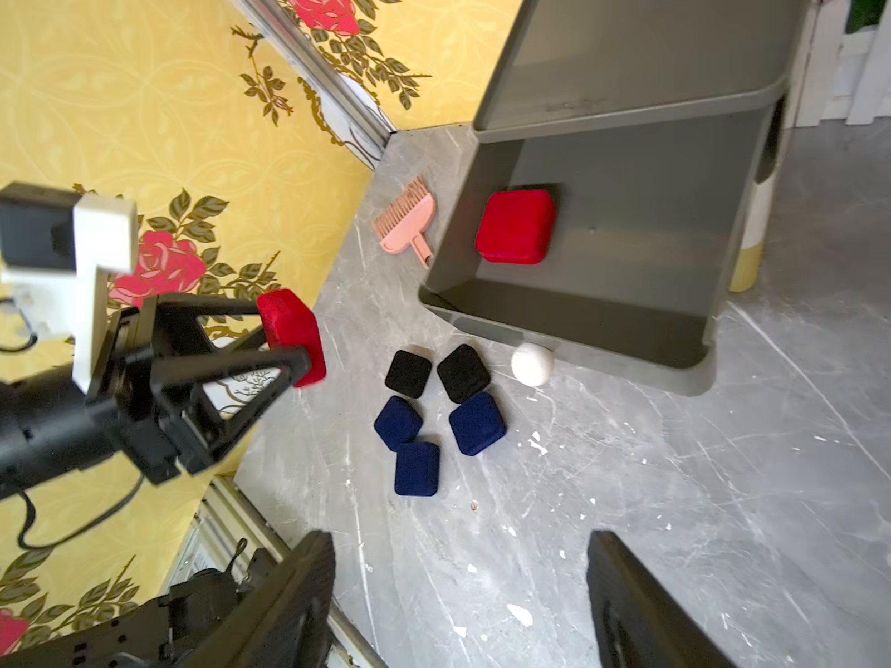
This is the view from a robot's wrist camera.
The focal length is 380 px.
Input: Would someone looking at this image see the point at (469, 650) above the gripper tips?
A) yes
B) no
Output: B
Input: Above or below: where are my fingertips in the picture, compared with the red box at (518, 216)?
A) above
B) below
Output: B
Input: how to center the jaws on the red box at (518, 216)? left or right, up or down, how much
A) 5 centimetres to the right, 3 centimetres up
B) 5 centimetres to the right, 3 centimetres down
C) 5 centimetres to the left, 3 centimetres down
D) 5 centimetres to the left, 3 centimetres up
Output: A
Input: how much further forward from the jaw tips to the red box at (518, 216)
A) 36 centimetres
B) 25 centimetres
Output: B
